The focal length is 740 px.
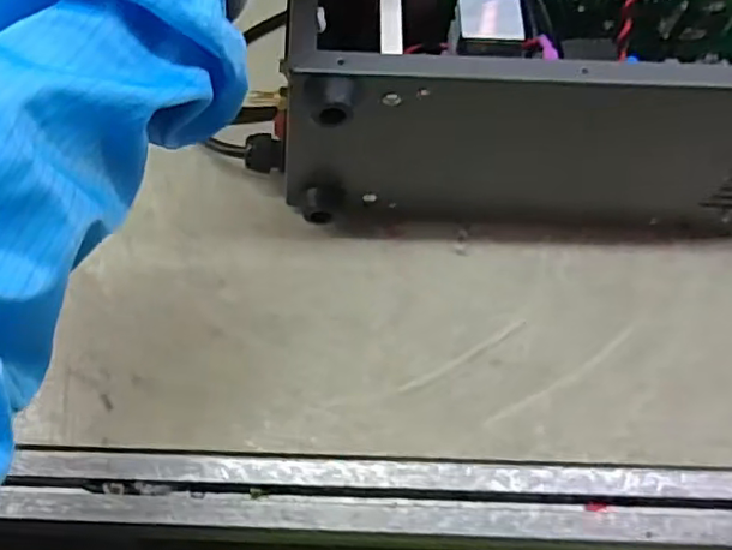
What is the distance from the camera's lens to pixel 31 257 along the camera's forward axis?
24.5 cm

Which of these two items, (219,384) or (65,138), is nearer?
(65,138)

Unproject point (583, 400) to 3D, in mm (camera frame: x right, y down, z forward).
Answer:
(128, 74, 492)

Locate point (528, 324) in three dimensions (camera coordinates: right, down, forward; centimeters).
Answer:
(10.1, 3.0, 51.0)

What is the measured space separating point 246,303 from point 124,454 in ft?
0.41

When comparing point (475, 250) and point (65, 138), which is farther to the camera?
point (475, 250)

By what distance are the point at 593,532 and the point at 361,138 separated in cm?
26.9

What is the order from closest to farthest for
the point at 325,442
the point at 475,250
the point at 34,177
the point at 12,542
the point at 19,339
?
the point at 34,177 → the point at 19,339 → the point at 325,442 → the point at 475,250 → the point at 12,542

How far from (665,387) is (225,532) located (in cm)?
28.1

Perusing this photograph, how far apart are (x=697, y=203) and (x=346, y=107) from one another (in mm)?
261

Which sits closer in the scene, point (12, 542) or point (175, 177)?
point (175, 177)

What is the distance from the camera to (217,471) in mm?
458

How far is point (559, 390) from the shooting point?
493 millimetres

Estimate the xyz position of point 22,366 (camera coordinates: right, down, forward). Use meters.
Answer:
(-0.134, 0.036, 0.276)

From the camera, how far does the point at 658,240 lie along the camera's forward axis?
54.9cm

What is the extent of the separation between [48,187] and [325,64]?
19.6 centimetres

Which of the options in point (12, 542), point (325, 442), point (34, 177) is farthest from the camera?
point (12, 542)

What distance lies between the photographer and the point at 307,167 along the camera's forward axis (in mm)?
492

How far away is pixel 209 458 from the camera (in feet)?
1.51

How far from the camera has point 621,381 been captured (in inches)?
19.62

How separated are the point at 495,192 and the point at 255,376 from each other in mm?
210

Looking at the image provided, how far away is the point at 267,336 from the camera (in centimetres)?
49.1

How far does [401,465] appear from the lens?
47.0 centimetres
